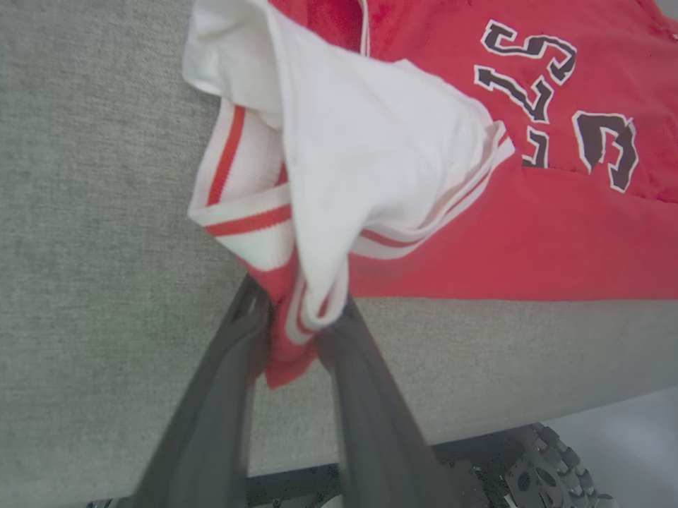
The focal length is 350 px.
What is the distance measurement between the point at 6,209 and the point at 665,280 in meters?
0.37

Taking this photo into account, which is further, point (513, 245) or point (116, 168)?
point (513, 245)

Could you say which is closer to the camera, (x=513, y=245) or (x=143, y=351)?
(x=143, y=351)

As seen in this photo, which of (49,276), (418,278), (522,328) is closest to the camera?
(49,276)

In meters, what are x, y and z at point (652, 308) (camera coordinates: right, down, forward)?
(0.239, 0.042, 0.275)

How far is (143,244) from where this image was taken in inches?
4.75

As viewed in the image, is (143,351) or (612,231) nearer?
(143,351)

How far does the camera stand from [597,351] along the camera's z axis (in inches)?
9.91

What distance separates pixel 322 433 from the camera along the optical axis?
0.542 ft

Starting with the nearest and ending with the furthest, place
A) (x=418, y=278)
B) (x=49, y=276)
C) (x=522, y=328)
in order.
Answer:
(x=49, y=276)
(x=418, y=278)
(x=522, y=328)

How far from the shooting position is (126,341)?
121 mm

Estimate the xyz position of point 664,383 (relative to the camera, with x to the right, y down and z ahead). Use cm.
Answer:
(27.5, 11.0, 30.4)

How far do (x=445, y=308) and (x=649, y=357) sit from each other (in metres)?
0.22

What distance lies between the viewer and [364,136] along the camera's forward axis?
86 millimetres

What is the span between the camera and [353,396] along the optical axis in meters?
0.06

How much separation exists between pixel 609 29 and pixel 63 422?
0.38 meters

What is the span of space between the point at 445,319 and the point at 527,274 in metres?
0.06

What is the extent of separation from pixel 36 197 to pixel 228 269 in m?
0.07

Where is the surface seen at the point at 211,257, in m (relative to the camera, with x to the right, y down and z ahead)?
(-0.050, 0.001, 0.131)

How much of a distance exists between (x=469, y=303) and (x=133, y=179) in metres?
0.17

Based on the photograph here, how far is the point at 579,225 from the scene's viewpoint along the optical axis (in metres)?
0.21

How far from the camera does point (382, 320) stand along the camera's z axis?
0.17 metres

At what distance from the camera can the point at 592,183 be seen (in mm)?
210
